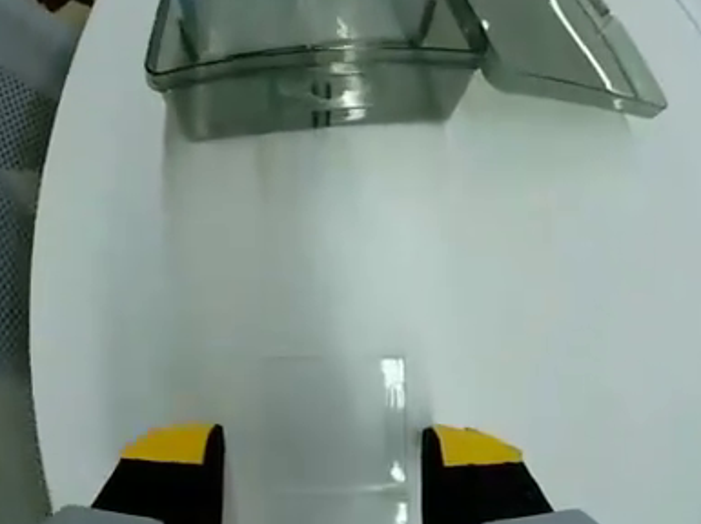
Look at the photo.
Tell me if the point at (483, 262) is farther away than the point at (266, 459).
a. No b. Yes
b
Can you tell how far the point at (75, 426) is from the camera?
a. 11 centimeters b. 7 centimeters
a
Hey, which is nearer the camera, the point at (93, 359) or the point at (581, 51)?
a. the point at (581, 51) b. the point at (93, 359)
b
how far is it the point at (359, 162) to the point at (93, 359)
a. 13 centimeters b. 51 centimeters c. 26 centimeters
a
how far is the point at (483, 262) from the point at (157, 122) in real life
a. 8 centimeters b. 15 centimeters
b
Guess how far the point at (157, 122) is from the lens.
a. 7 centimeters b. 15 centimeters
b
Distance of the point at (359, 162) from the lens?
a. 29 centimeters b. 15 centimeters
b
In the actual world, the point at (266, 459) is how far from the point at (75, 426)?
a. 8 centimeters b. 4 centimeters c. 14 centimeters
a
